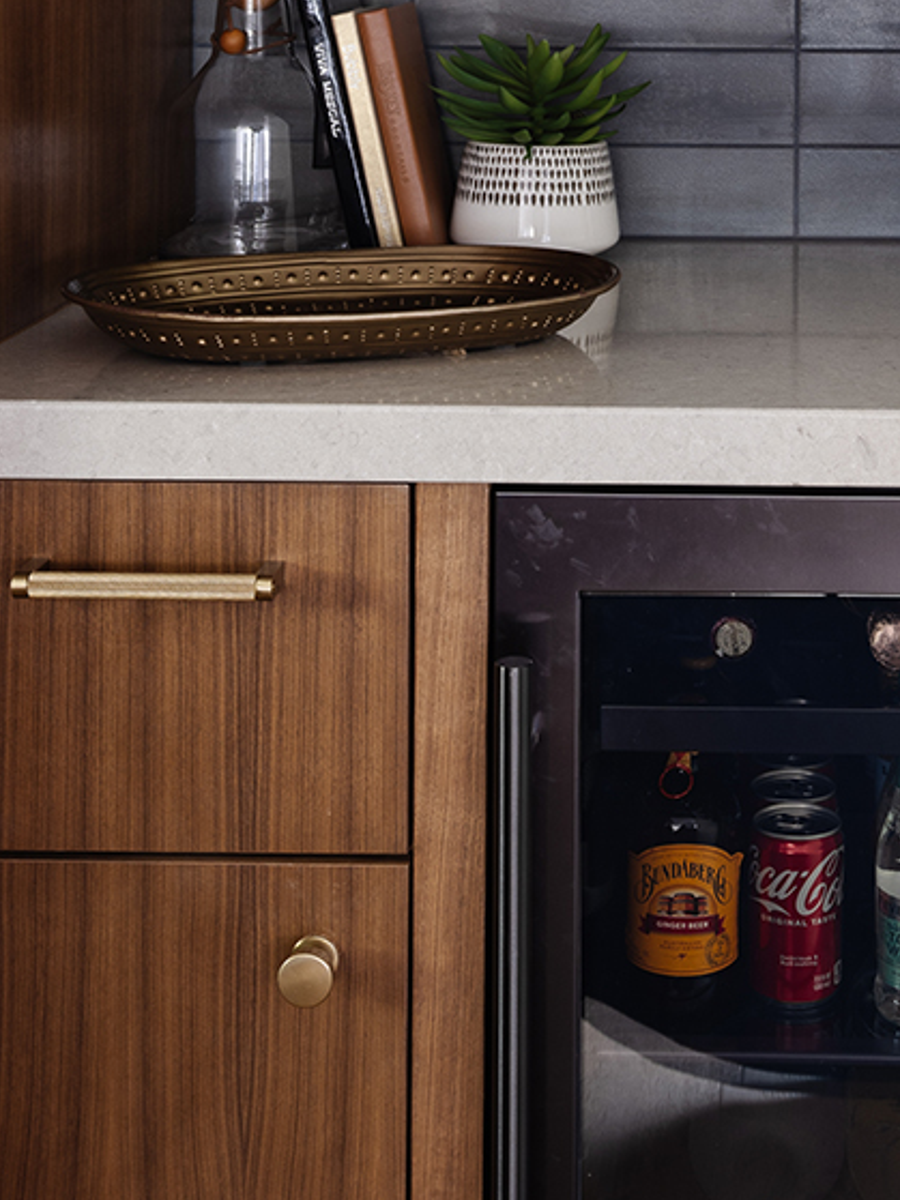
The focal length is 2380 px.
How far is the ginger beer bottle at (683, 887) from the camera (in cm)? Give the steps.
Edge pixels: (688, 751), (678, 1020)
Physical span ≈ 16.2 cm
Span in the image = √((688 - 678)² + (1020 - 751)²) = 269 px
Distance from the camera = focal length × physical span / span in the image = 2380 × 16.2 / 269 = 143.3 cm
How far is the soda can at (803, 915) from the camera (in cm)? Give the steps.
Edge pixels: (799, 801), (796, 1006)
Physical span ≈ 12.5 cm
Span in the image = √((799 - 796)² + (1006 - 801)²) = 205 px
Distance from the camera = focal length × physical span / span in the image = 2380 × 12.5 / 205 = 145.1 cm
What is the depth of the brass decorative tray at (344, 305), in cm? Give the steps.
Edge pixels: (83, 309), (619, 281)
Physical span ≈ 34.9 cm
Span in the image = √((619 - 83)² + (309 - 281)²) = 537 px
Distance from the camera = focal length × physical span / span in the image = 2380 × 34.9 / 537 = 154.7 cm
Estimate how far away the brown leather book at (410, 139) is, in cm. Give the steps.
Edge pixels: (385, 7), (437, 245)
Physical span ≈ 18.8 cm
Span in the image = √((437 - 385)² + (245 - 7)²) = 244 px
Distance from the camera = focal length × physical span / span in the image = 2380 × 18.8 / 244 = 183.4 cm
